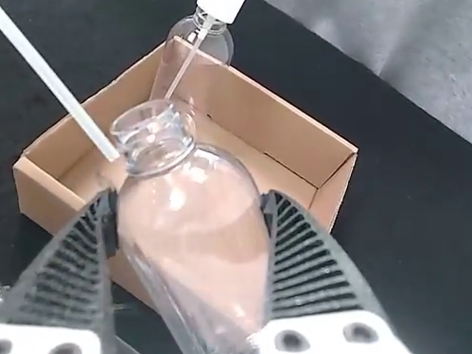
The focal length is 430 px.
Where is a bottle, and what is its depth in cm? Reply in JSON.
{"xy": [192, 230], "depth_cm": 12.1}
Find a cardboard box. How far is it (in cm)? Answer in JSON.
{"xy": [293, 156], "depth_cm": 30.8}
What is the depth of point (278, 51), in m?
0.402
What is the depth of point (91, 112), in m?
0.254
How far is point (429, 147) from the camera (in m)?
0.383
